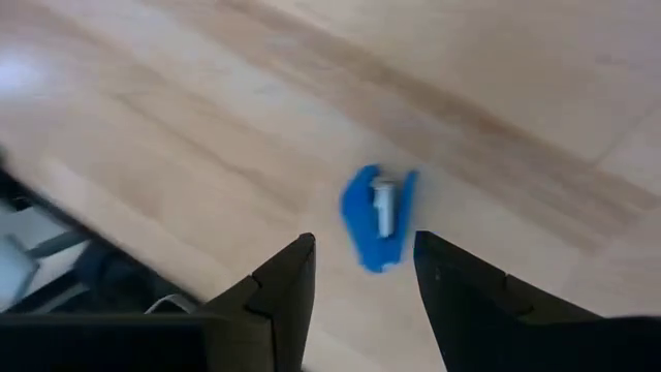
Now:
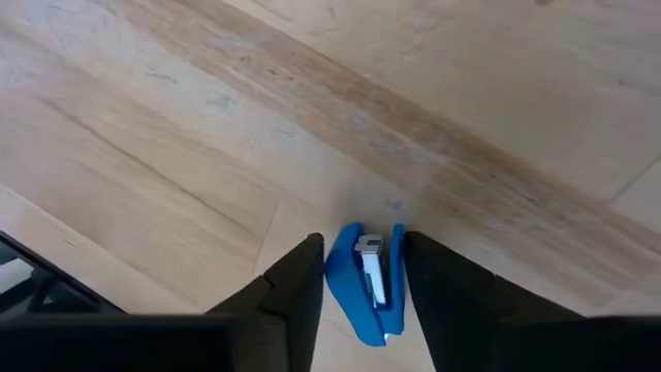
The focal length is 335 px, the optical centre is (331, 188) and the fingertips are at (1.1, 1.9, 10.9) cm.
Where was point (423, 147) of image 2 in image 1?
[439, 121]
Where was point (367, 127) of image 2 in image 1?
[391, 106]
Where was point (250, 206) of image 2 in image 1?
[289, 179]
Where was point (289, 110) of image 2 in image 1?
[325, 94]
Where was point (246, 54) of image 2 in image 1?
[290, 50]
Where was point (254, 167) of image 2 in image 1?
[293, 144]
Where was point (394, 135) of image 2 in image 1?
[413, 113]
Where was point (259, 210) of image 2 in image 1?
[297, 182]
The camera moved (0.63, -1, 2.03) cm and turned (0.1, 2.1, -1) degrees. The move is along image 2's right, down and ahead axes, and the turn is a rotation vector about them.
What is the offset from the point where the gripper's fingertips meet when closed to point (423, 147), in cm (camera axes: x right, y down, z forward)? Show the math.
Match in image 1: (439, 121)
Lens distortion: small
With the camera's turn undone = (439, 121) rotated by (-0.1, -2.1, 1) degrees = (427, 124)
Parallax in y = 124 - 147 = -23 px
Pixels from centre = 124 - 188 = -64 px
Depth = (focal length × move down - pixels from centre × move ahead) / parallax = (335 × (-1) - (-64) × 2.03) / (-23) = (-335 - (-129.92)) / (-23) = -205.08 / (-23) = 8.9 cm
Right of the camera = (x - centre x) × depth / focal length = (423 - 331) × 8.9 / 335 = 2.4 cm
Down from the camera = (y - centre y) × depth / focal length = (147 - 188) × 8.9 / 335 = -1.1 cm
From the fingertips = (right, down, depth) - fingertips = (2.4, -1.1, 8.9) - (1.1, 1.9, 10.9) = (1.3, -3.0, -2.0) cm
Would closing now pinch that exact spot? no
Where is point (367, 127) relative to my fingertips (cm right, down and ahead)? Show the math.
Match in image 1: (391, 106)
Lens distortion: small
With the camera's turn undone = (391, 106) rotated by (-0.1, -2.1, 1) degrees = (380, 108)
Parallax in y = 108 - 127 = -19 px
Pixels from centre = 108 - 188 = -80 px
Depth = (focal length × move down - pixels from centre × move ahead) / parallax = (335 × (-1) - (-80) × 2.03) / (-19) = (-335 - (-162.4)) / (-19) = -172.6 / (-19) = 9.1 cm
Right of the camera = (x - centre x) × depth / focal length = (367 - 331) × 9.1 / 335 = 1.0 cm
Down from the camera = (y - centre y) × depth / focal length = (127 - 188) × 9.1 / 335 = -1.7 cm
From the fingertips = (right, down, depth) - fingertips = (1.0, -1.7, 9.1) - (1.1, 1.9, 10.9) = (-0.1, -3.6, -1.8) cm
Would closing now pinch that exact spot? no
